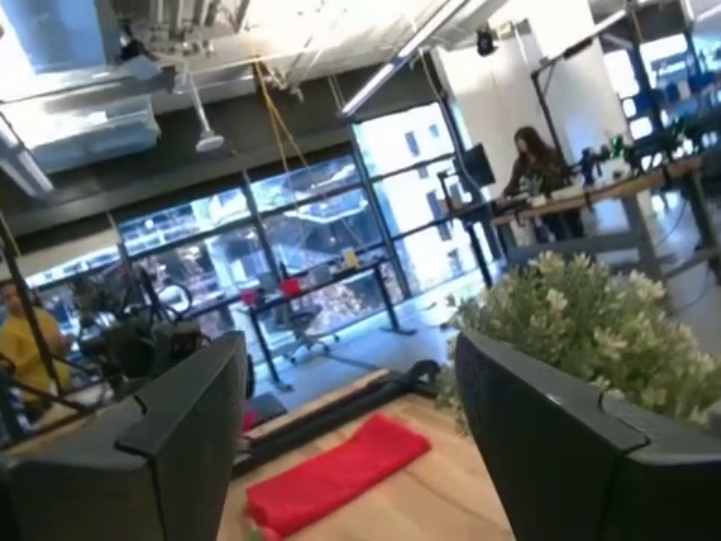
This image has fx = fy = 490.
**Depth reading at pixel (292,57)?**
Roughly 4.48 metres from the viewpoint.

**If I'm looking through this camera, how far away is pixel (259,187)?**
I'd say 5.15 metres.

**For this image, determine the depth of pixel (69,158).**
Its depth is about 4.40 metres.

**Compute the norm of the vector from pixel (208,96) to pixel (69,158).**
Looks like 1.46 metres.

**How far into the scene is pixel (364,236), counting from the camera?**
Roughly 5.40 metres from the viewpoint.

**Check: pixel (613,60) nearer than 2 metres to camera? True or false?**
false

**Range to pixel (475,218)?**
Roughly 4.94 metres.

